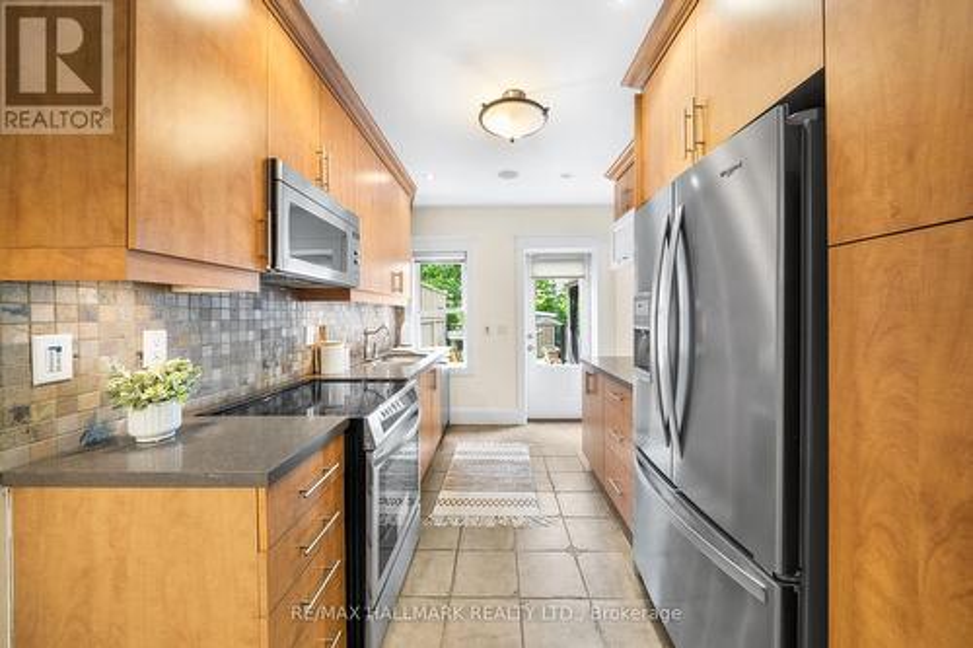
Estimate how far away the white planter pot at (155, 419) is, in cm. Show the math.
Edges: (126, 427), (183, 417)
Actual size ≈ 15.8 cm
Size in the image = √((183 − 126)² + (427 − 417)²) = 58 px
Focal length ≈ 460 px
Depth = focal length × actual size ÷ size in the image = 460 × 15.8 ÷ 58 = 125.3 cm
